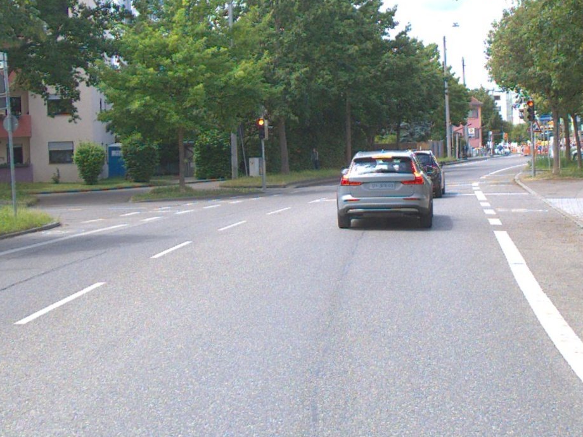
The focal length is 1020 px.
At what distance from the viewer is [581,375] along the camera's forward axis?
703cm

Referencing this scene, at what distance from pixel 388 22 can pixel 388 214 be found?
1931 inches

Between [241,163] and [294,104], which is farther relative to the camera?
[241,163]

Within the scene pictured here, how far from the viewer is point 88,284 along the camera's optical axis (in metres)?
12.5

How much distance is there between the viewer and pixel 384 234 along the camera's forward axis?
18151 millimetres

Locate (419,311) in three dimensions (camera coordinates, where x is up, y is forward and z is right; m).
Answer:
(-0.84, 9.76, 1.22)

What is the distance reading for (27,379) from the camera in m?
7.10

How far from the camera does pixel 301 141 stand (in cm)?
7016

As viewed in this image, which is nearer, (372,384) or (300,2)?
(372,384)

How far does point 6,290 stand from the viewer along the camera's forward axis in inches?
487

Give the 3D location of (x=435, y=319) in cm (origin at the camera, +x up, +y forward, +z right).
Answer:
(-88, 936, 131)

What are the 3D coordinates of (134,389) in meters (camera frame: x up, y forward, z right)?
(-1.04, 6.68, -1.01)

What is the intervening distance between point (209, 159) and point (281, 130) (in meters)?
7.42

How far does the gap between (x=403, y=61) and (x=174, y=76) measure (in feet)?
89.9

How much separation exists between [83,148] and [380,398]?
174ft

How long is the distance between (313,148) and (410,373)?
214 feet

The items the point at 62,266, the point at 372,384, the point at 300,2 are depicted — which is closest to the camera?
the point at 372,384

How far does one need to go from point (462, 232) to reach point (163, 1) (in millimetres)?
28604

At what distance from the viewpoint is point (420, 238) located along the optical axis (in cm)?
1773

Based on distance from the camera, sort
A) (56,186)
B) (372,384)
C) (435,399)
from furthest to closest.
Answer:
(56,186), (372,384), (435,399)

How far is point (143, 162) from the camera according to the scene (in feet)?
193

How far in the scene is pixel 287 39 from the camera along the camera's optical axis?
52.3m

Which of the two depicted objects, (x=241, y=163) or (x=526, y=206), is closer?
(x=526, y=206)
